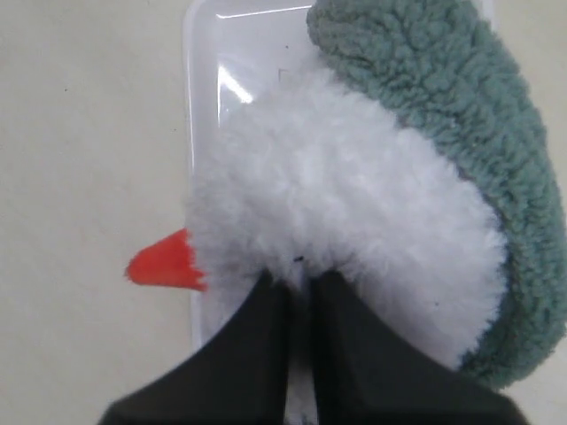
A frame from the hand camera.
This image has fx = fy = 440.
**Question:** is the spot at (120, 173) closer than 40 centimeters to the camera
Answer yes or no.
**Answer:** Yes

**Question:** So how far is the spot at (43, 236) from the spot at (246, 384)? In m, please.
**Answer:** It comes to 0.277 meters.

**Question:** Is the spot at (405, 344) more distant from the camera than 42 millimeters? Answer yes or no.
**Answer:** Yes

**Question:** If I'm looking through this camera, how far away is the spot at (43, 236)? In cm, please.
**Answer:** Close to 29.2 centimeters.

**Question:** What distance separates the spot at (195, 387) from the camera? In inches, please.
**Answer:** Roughly 2.4 inches.

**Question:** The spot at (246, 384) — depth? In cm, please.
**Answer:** Estimated at 6.1 centimeters.

